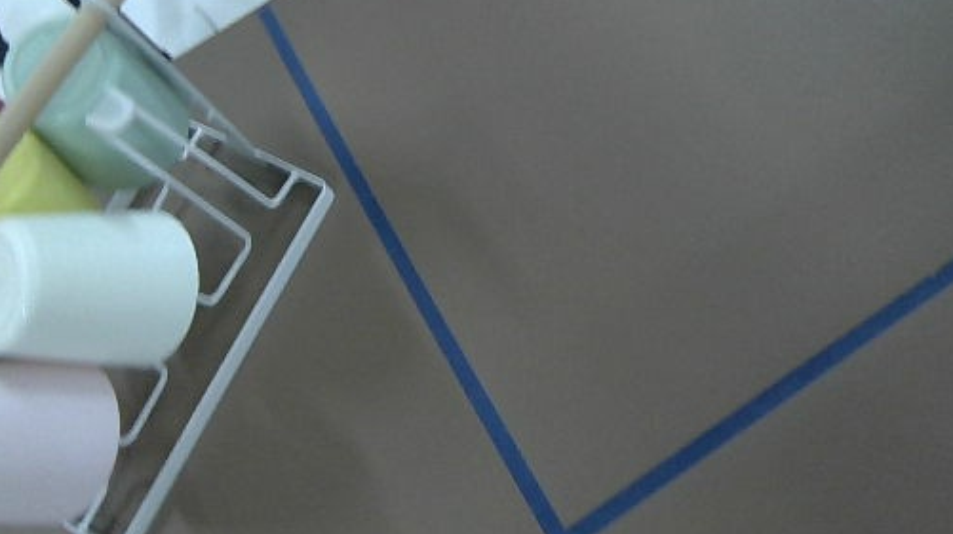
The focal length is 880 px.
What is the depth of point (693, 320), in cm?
48.1
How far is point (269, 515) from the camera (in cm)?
48.0
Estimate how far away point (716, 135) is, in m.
0.527
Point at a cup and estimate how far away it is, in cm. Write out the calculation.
Location: (75, 287)
Endpoints: (77, 215), (77, 362)
Apparent span = 362 - 215 = 147 px
Physical span ~ 6.5 cm
Distance from the camera = focal length * physical span / apparent span = 880 * 6.5 / 147 = 38.9 cm
